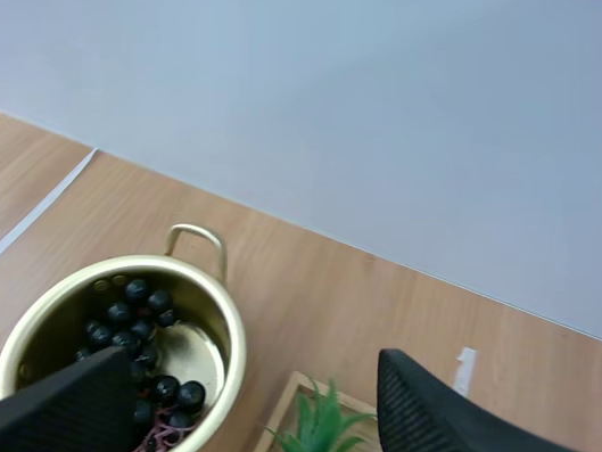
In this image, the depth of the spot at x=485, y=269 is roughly 14.9 in.
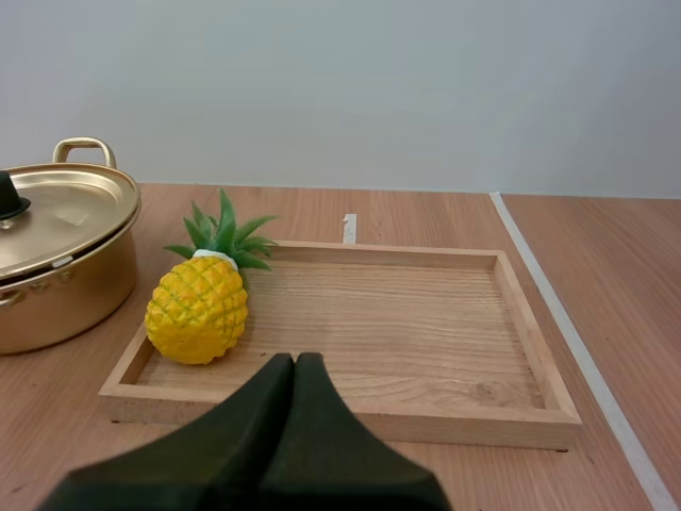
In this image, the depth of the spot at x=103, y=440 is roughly 9.0 in.
